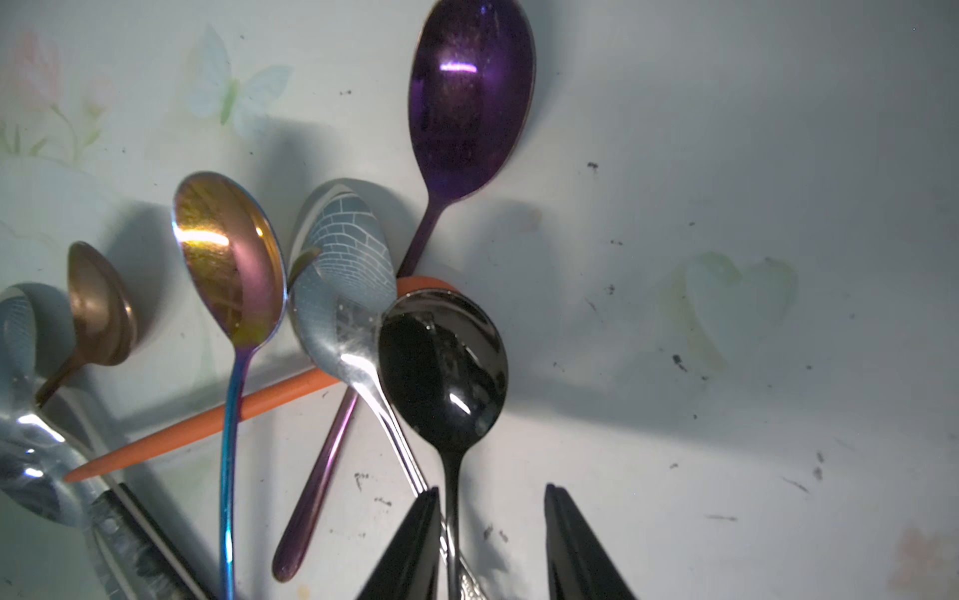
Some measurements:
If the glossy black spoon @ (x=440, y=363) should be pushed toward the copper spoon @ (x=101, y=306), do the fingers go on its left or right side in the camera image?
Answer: Right.
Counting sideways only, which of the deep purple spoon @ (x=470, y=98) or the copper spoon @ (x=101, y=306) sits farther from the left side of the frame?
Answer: The deep purple spoon.
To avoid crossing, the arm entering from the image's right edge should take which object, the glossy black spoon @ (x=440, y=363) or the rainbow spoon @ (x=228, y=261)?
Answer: The glossy black spoon.
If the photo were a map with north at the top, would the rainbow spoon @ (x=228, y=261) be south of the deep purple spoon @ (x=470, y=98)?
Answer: Yes.
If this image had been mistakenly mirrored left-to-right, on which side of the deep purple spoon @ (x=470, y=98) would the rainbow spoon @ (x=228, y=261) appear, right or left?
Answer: Right.
